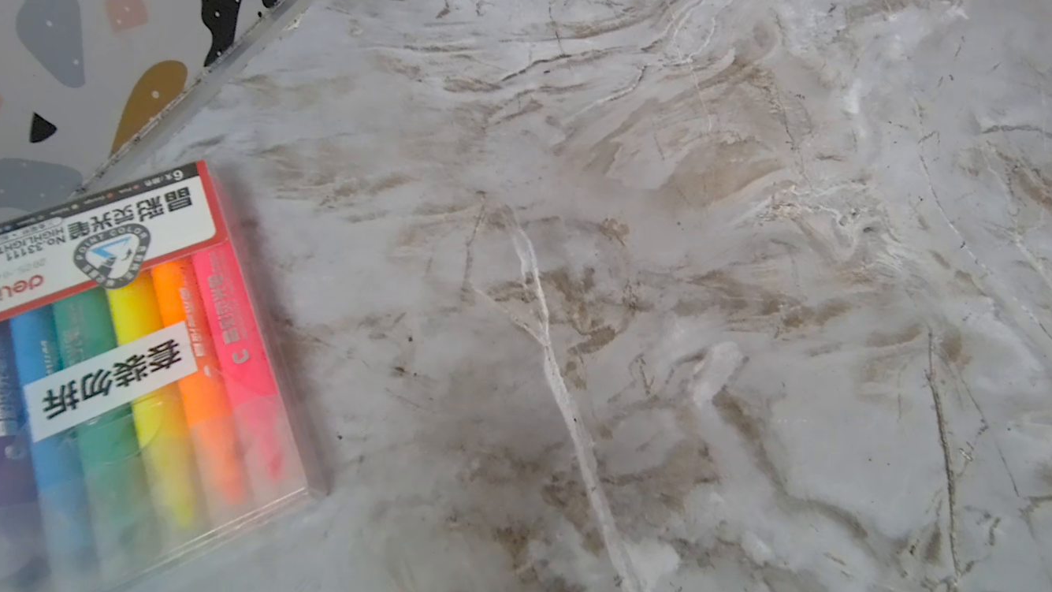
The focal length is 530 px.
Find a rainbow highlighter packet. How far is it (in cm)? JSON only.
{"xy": [124, 381], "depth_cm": 17.8}
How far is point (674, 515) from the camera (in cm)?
18.9
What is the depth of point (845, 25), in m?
0.286
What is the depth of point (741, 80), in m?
0.267
